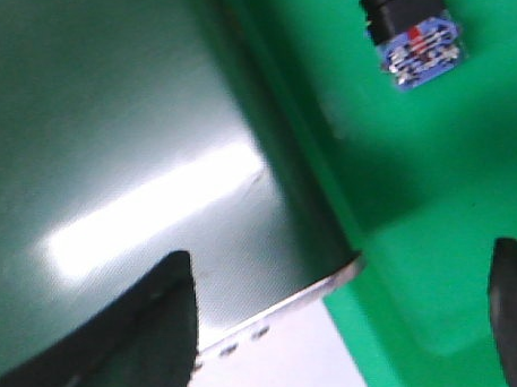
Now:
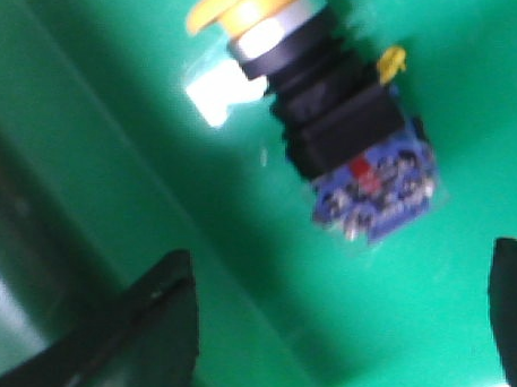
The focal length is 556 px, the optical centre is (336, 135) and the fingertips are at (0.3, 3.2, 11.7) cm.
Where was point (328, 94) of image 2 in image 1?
out of view
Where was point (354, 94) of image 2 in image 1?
out of view
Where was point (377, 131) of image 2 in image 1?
[427, 13]
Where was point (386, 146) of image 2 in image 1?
[431, 22]
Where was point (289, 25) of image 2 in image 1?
out of view
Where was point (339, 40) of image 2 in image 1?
out of view
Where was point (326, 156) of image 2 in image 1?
[393, 25]
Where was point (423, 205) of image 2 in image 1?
[451, 64]
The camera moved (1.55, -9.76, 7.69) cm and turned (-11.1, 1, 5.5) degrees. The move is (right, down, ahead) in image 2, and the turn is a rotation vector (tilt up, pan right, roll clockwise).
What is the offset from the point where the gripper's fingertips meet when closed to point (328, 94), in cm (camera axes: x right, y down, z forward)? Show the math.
In image 1: out of view, so can't triangulate
Depth ≈ 14.1 cm
Right of the camera = (x − centre x) × depth / focal length = (328 − 336) × 14.1 / 556 = -0.2 cm
Down from the camera = (y − centre y) × depth / focal length = (94 − 135) × 14.1 / 556 = -1.0 cm
Offset = (right, down, depth) − fingertips = (-0.2, -1.0, 14.1) − (0.3, 3.2, 11.7) = (-0.5, -4.2, 2.4) cm
Between the fingers? no
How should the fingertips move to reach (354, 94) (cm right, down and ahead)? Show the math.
In image 1: out of view, so can't triangulate
Depth ≈ 14.2 cm
Right of the camera = (x − centre x) × depth / focal length = (354 − 336) × 14.2 / 556 = 0.5 cm
Down from the camera = (y − centre y) × depth / focal length = (94 − 135) × 14.2 / 556 = -1.0 cm
Offset = (right, down, depth) − fingertips = (0.5, -1.0, 14.2) − (0.3, 3.2, 11.7) = (0.2, -4.2, 2.5) cm
Between the fingers? no
